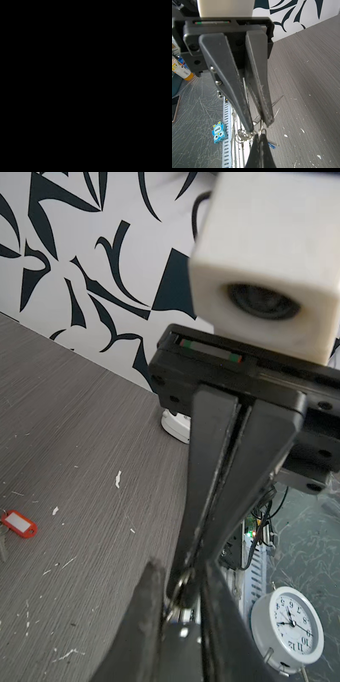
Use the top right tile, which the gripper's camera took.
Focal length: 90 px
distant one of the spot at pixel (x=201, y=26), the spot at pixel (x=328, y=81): The spot at pixel (x=328, y=81).
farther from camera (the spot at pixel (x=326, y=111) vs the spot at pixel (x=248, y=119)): The spot at pixel (x=326, y=111).
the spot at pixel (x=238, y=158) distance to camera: 33.2 cm.
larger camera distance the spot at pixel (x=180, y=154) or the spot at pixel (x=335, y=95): The spot at pixel (x=180, y=154).
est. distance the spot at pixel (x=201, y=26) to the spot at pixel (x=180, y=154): 52.6 cm.
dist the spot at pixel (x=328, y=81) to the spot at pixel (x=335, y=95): 6.1 cm.
